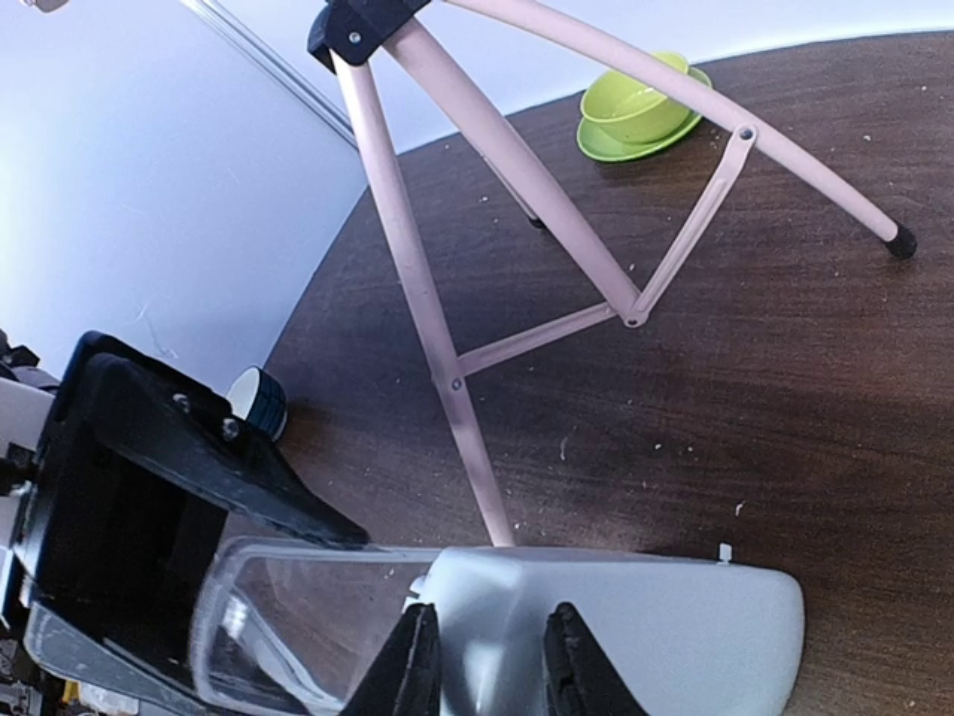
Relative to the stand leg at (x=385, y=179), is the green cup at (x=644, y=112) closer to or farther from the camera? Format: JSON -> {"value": "farther"}
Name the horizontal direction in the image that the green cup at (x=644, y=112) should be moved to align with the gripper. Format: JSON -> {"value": "left"}
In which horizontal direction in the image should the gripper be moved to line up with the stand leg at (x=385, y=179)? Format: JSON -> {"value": "left"}
